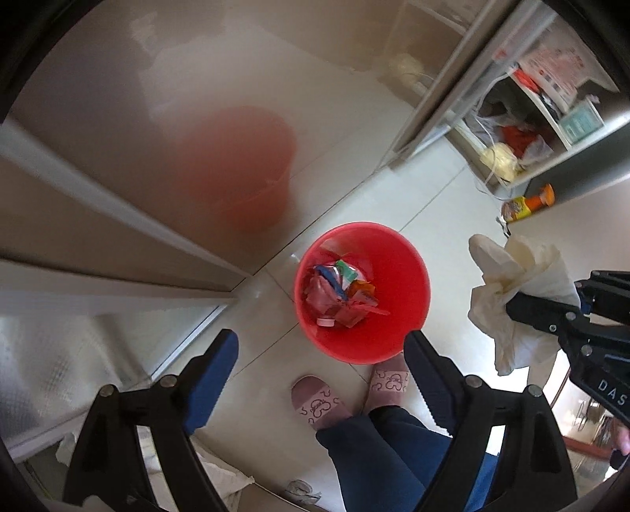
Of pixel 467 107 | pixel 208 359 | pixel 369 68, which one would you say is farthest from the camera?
pixel 467 107

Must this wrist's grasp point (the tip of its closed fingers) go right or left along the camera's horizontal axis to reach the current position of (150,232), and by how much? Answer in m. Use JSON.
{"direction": "left", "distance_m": 0.111}

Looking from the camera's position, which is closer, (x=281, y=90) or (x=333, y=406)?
(x=281, y=90)

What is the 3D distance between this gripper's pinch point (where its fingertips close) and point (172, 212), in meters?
0.119

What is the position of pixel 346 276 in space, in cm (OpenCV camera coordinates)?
(5.5, 2.5, 48.8)

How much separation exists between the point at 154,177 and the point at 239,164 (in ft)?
0.222

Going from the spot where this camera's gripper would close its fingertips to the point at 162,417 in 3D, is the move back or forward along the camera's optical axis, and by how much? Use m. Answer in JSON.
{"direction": "back", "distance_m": 0.082}

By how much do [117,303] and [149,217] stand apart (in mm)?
74

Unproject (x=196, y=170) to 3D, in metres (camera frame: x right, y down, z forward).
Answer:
(-0.073, -0.055, 0.122)

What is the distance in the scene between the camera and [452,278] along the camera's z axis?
59.6cm

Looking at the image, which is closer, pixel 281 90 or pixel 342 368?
pixel 281 90

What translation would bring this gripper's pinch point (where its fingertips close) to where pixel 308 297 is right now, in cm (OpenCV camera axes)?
(-2.3, 3.5, 36.0)

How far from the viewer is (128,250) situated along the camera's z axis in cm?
12.0

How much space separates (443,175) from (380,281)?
0.435 meters

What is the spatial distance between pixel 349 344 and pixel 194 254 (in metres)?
0.318

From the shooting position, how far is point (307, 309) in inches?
19.16

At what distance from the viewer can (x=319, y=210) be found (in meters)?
0.489

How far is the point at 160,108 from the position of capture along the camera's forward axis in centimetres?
6.6

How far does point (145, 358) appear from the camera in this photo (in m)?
0.313

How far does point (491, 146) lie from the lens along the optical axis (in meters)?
0.554

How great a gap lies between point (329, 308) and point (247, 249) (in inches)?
8.72

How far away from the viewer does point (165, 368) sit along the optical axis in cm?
43.3

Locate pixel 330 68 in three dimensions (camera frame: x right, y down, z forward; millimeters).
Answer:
(7, -127, 117)

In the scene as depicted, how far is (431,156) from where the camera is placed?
64.3cm

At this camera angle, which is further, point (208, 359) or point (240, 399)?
point (240, 399)

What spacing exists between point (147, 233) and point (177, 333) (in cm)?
30.4

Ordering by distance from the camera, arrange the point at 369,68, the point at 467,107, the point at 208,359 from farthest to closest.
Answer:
the point at 467,107, the point at 369,68, the point at 208,359
